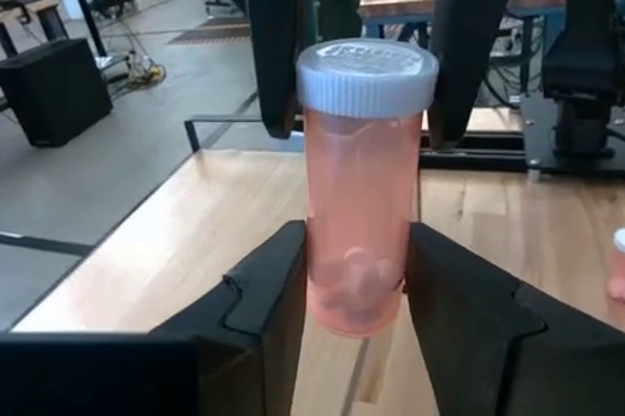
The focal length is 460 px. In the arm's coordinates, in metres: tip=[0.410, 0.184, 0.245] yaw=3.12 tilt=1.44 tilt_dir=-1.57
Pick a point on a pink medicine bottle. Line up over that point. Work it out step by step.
Pink medicine bottle: at (360, 161)
Spot straight below the gripper: (363, 244)
Error right in the picture: about 0.002 m
Error up in the picture: about -0.011 m (measured parallel to the ground, though from here the point appears above the landing spot)
Picture right, in the arm's axes = (cos(yaw), sin(yaw)) = (cos(3.12), sin(3.12)) = (-1.000, 0.022)
Picture up, in the arm's axes = (-sin(yaw), cos(yaw)) = (-0.022, -1.000)
Move = error right * picture right + error up * picture up = 0.002 * (-1.000, 0.022) + (-0.011) * (-0.022, -1.000) = (-0.002, 0.011) m
New position = tip + move = (0.410, 0.184) + (-0.002, 0.011) = (0.408, 0.195) m
Distance to move = sqrt((-0.002)^2 + 0.011^2) = 0.011 m
Lined up to begin with (within 0.02 m)? 0.011 < 0.02, so yes
